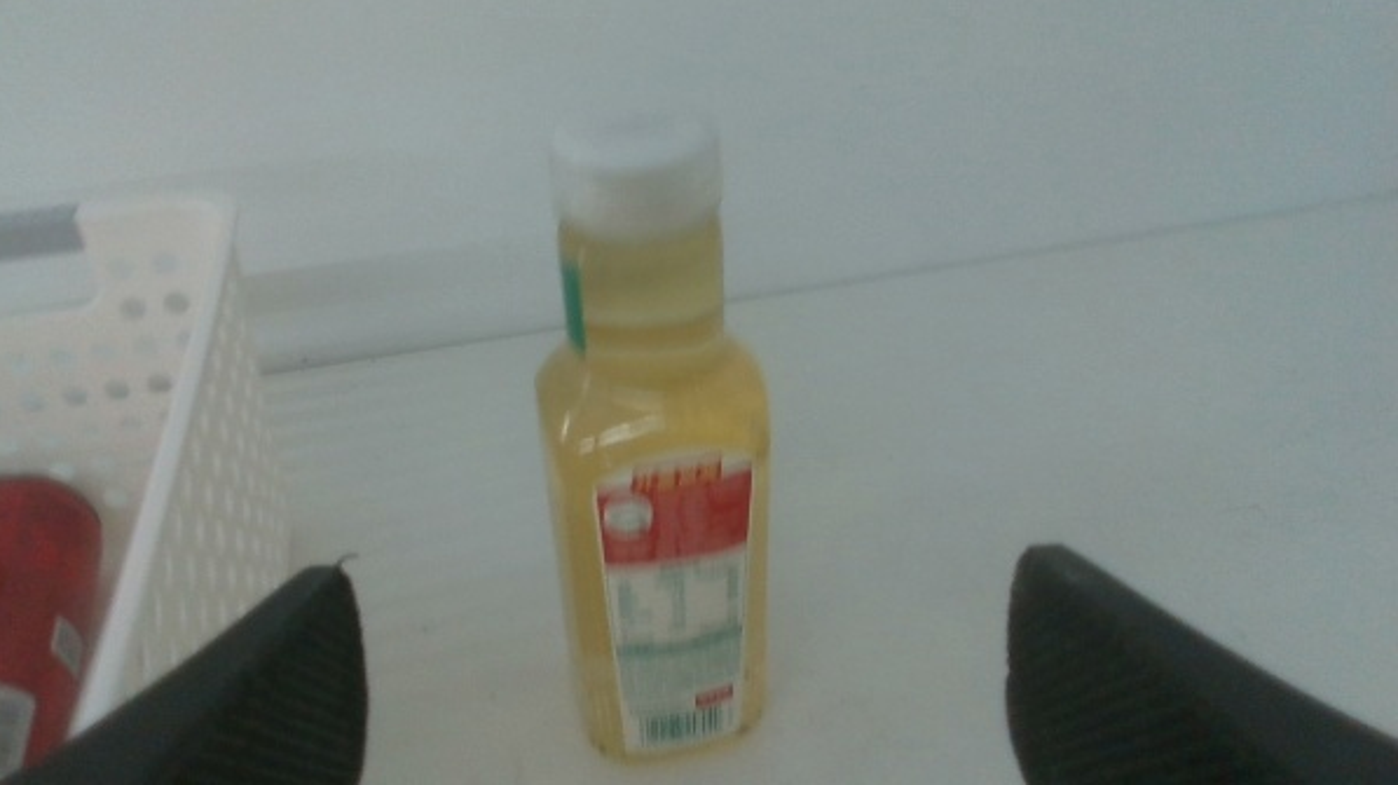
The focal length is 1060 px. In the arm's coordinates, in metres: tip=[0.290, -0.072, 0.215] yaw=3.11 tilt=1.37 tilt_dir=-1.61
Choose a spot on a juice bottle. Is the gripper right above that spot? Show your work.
Juice bottle: pixel (649, 504)
Going straight down, the gripper lands: below the image
Gap right in the image: about -0.005 m
Gap up in the image: about 0.123 m
Image right, in the arm's axes = (cos(yaw), sin(yaw)) = (cos(3.11), sin(3.11)) = (-1.000, 0.032)
Image up, in the arm's axes = (-sin(yaw), cos(yaw)) = (-0.032, -1.000)
Move = gap right * image right + gap up * image up = -0.005 * (-1.000, 0.032) + 0.123 * (-0.032, -1.000) = (0.001, -0.123) m
Target = tip + move = (0.290, -0.072) + (0.001, -0.123) = (0.291, -0.195) m
Distance to move = sqrt(0.001^2 + (-0.123)^2) = 0.123 m
Lined up (within 0.02 m)? 0.123 >= 0.02, so no
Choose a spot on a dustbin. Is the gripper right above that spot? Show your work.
Dustbin: pixel (207, 458)
Going straight down, the gripper lands: below the image
Gap right in the image: about -0.122 m
Gap up in the image: about 0.141 m
Image right, in the arm's axes = (cos(yaw), sin(yaw)) = (cos(3.11), sin(3.11)) = (-1.000, 0.032)
Image up, in the arm's axes = (-sin(yaw), cos(yaw)) = (-0.032, -1.000)
Move = gap right * image right + gap up * image up = -0.122 * (-1.000, 0.032) + 0.141 * (-0.032, -1.000) = (0.117, -0.145) m
Target = tip + move = (0.290, -0.072) + (0.117, -0.145) = (0.407, -0.217) m
Distance to move = sqrt(0.117^2 + (-0.145)^2) = 0.186 m
Lined up (within 0.02 m)? 0.186 >= 0.02, so no
